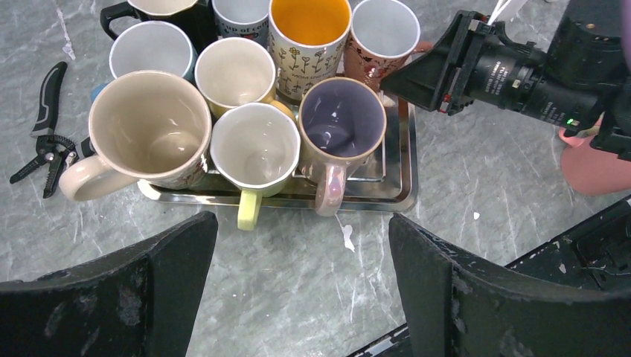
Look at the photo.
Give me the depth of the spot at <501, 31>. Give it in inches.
11.9in.
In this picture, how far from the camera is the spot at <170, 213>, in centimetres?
38.4cm.
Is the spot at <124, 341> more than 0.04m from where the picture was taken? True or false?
True.
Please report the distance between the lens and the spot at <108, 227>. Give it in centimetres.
37.3cm.
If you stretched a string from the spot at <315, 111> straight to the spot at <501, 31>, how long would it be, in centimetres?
19.2cm.
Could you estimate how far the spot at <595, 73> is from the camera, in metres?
0.244m.
